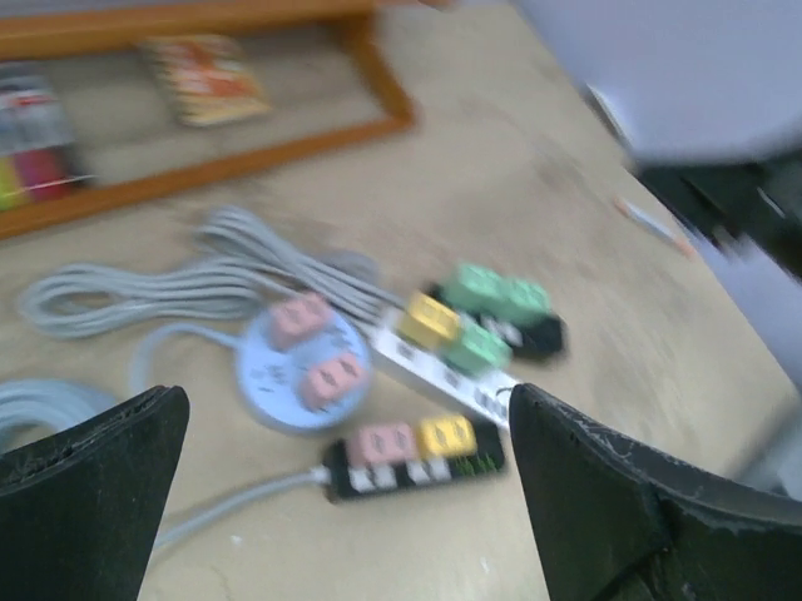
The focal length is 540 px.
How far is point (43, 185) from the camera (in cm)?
42.8
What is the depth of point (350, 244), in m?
0.54
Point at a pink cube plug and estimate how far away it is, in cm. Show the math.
Location: (301, 316)
Edges: (269, 332), (327, 305)
Apparent size = sqrt((327 - 269)^2 + (332 - 305)^2) = 64 px
Real size ≈ 5.2 cm
Distance from the camera = focal length * real size / apparent size = 540 * 5.2 / 64 = 43.9 cm
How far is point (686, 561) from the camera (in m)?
0.07
